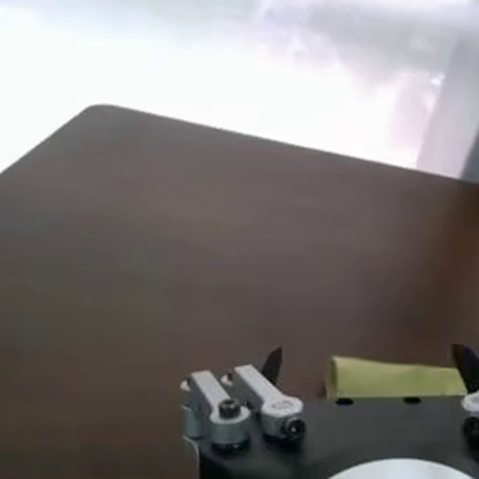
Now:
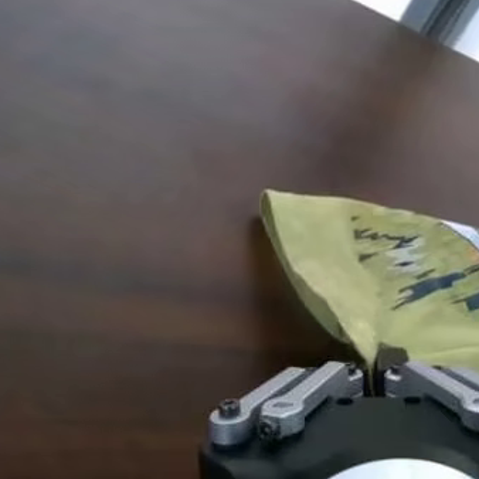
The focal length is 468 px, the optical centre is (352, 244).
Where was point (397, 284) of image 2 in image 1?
hidden
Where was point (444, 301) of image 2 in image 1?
hidden
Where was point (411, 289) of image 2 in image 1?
hidden
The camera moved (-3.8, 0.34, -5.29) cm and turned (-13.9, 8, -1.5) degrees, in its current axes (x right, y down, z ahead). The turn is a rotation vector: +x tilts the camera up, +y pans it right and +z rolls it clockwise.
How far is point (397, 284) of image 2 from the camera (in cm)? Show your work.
Same point in image 1: hidden, so can't triangulate
Depth by eye ≈ 34.1 cm
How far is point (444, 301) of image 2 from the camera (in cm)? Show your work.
Same point in image 1: hidden, so can't triangulate
Depth by eye ≈ 35.0 cm
